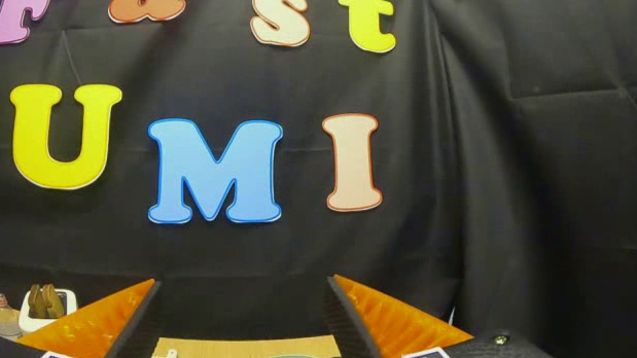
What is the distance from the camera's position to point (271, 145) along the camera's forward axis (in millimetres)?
884

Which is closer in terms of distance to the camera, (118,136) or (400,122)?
(118,136)

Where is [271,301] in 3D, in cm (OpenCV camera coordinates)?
(-11.5, 39.5, 87.8)

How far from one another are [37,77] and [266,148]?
2.338ft

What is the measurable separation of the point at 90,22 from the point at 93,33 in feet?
0.168

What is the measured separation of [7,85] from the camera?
607mm

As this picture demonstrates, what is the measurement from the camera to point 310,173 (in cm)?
92.0

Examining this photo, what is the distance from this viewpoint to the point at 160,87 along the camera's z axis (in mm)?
780

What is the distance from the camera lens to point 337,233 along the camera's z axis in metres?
0.941

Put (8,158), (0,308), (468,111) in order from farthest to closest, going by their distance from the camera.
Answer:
(468,111) → (8,158) → (0,308)

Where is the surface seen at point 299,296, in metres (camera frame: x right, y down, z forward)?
(-0.037, 0.383, 0.904)

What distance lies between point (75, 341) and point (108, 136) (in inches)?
32.54

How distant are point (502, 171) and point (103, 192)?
1.111 m

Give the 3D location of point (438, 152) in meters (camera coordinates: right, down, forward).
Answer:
(0.396, -0.086, 1.035)

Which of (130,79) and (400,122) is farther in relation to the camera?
(400,122)

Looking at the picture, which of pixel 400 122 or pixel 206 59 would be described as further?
pixel 400 122

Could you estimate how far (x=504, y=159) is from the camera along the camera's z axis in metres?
0.882

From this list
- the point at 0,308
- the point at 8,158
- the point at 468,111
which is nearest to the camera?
the point at 0,308

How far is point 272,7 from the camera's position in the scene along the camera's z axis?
0.898m

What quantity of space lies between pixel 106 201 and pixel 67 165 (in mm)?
156

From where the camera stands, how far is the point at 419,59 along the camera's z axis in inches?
41.82

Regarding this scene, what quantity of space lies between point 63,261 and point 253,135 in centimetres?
67.2

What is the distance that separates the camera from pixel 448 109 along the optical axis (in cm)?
104.7
